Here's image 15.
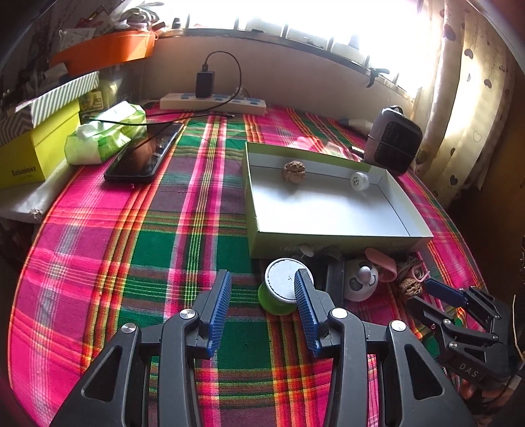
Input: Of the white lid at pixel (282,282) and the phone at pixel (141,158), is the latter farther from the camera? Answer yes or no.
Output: Yes.
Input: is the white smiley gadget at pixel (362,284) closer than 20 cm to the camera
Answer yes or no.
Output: Yes.
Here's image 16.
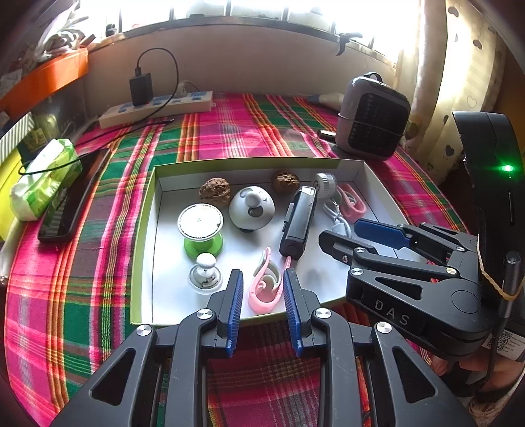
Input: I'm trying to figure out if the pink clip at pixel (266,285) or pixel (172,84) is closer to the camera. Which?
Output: The pink clip at pixel (266,285).
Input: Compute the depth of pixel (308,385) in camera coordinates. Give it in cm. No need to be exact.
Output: 11 cm.
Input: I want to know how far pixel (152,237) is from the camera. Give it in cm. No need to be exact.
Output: 15 cm.
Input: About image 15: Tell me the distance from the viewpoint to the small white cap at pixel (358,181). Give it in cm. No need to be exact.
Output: 27 cm.
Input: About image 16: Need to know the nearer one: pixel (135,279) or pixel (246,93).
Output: Pixel (135,279).
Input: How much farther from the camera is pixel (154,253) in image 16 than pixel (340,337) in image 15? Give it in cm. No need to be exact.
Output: 9 cm.
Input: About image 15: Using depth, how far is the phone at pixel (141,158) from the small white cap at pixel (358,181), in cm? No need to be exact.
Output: 31 cm.
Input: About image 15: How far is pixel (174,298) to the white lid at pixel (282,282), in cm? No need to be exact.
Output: 8 cm.
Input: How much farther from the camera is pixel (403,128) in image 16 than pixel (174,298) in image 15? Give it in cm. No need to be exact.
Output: 11 cm.
